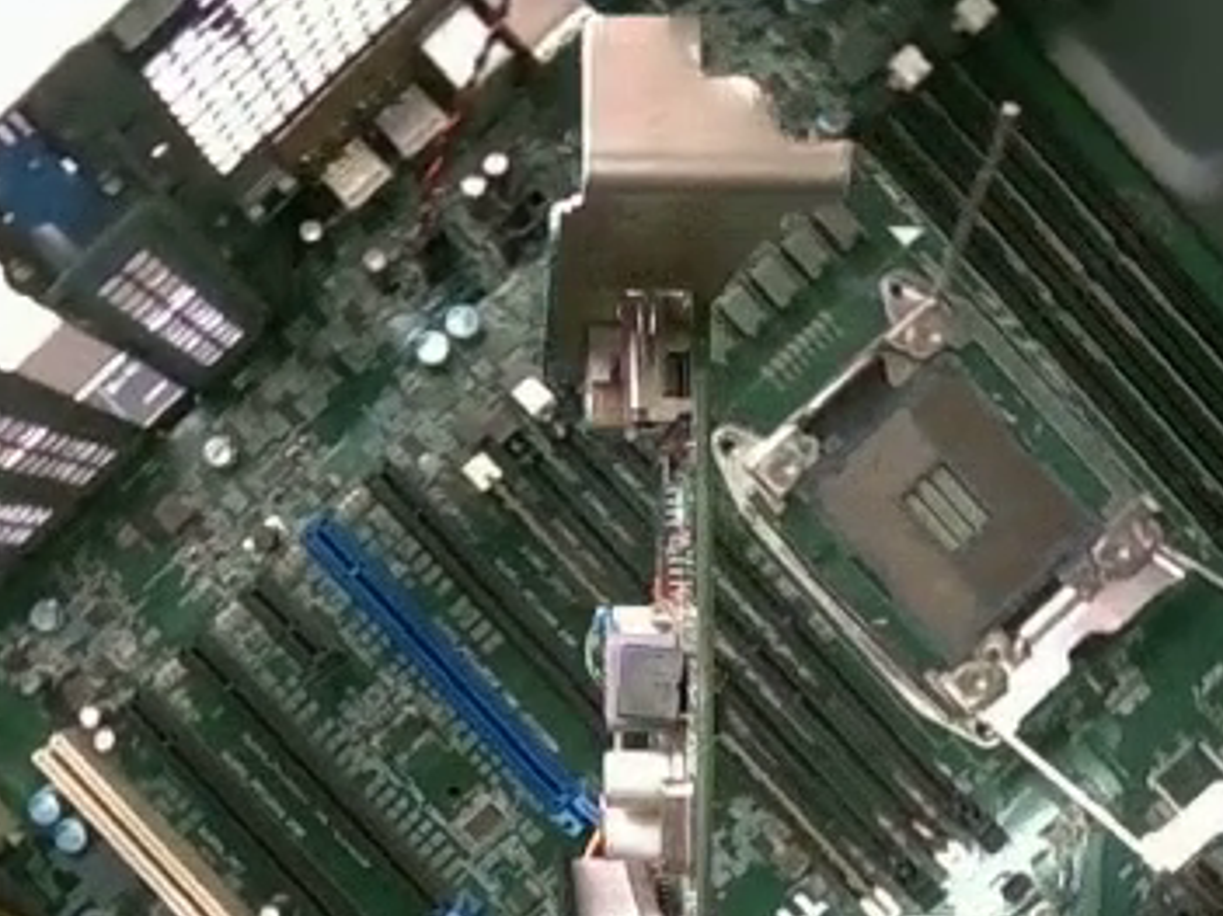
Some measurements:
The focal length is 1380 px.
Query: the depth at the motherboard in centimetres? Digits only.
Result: 33.4
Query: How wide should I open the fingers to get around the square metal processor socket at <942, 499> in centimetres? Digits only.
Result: 5.9
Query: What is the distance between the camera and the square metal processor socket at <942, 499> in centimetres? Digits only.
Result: 33.5
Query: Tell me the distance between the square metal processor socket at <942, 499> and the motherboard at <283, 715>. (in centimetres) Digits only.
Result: 16.9
